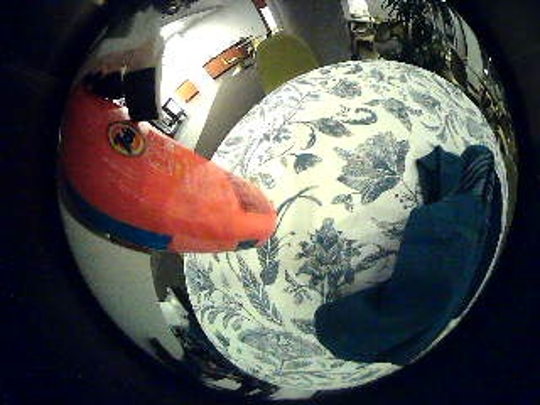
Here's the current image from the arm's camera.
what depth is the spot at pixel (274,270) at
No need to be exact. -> 5 in
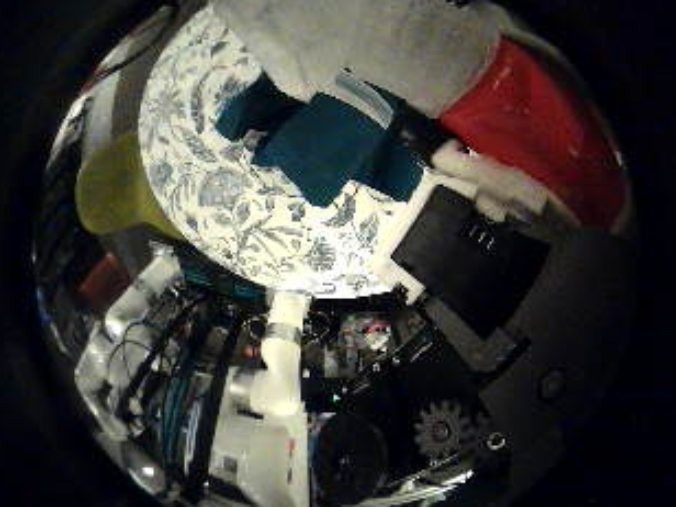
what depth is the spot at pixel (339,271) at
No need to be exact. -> 15 in
